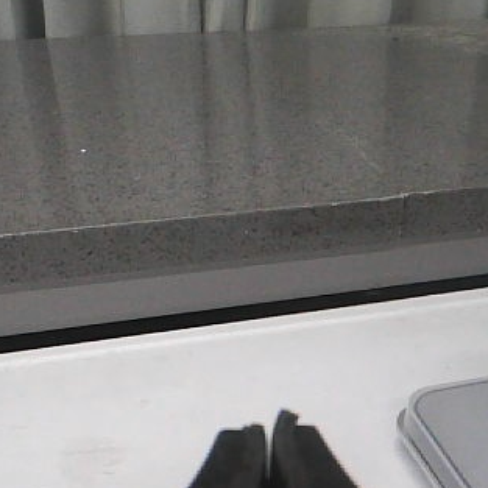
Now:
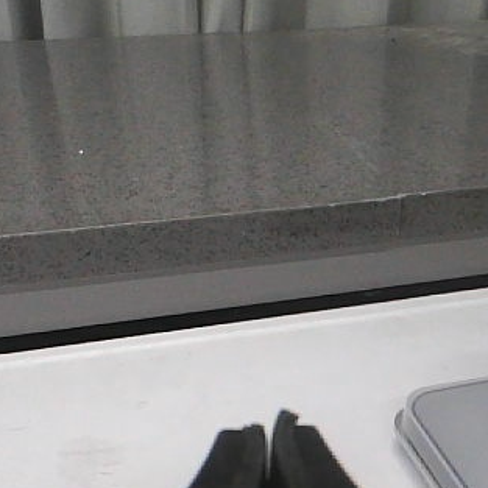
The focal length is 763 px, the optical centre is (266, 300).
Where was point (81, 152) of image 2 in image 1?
[83, 150]
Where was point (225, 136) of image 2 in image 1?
[227, 135]
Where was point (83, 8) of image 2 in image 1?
[85, 7]
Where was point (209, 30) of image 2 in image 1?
[211, 29]
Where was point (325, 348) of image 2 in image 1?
[327, 347]
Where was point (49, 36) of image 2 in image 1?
[51, 35]
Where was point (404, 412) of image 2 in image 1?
[407, 411]
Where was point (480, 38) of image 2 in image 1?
[483, 37]
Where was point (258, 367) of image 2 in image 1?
[259, 366]
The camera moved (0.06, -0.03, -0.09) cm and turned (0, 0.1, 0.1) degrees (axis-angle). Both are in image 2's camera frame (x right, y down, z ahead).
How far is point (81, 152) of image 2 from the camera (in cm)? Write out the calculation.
In image 1: (83, 150)
Lens distortion: small
Corrected for the turn = (83, 150) rotated by (0, -0.1, -0.1) degrees = (81, 150)
Disparity in y = 150 - 152 = -2 px, too small to triangulate
Estimated depth ≈ 66.4 cm
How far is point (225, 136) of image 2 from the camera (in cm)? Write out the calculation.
In image 1: (227, 135)
Lens distortion: small
Corrected for the turn = (227, 135) rotated by (0, -0.1, -0.1) degrees = (225, 135)
Disparity in y = 135 - 136 = -1 px, too small to triangulate
Estimated depth ≈ 70.2 cm
